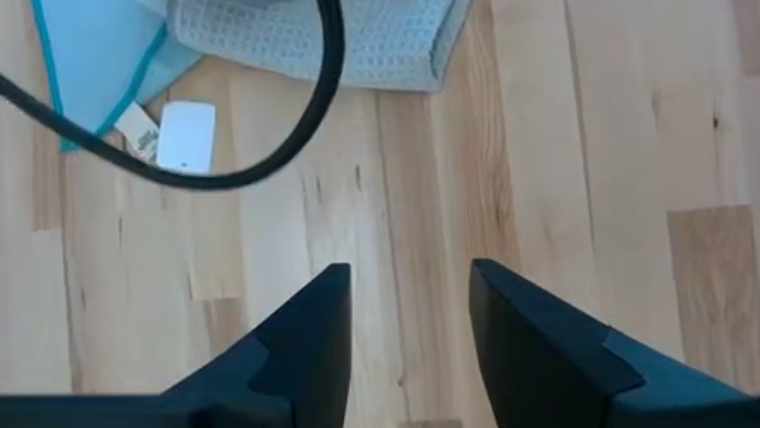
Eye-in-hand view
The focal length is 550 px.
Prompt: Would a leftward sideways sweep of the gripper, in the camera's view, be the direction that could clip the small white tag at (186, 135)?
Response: yes

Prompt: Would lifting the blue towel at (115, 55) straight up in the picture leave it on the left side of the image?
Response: yes

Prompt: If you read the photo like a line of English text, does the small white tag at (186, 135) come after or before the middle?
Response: before

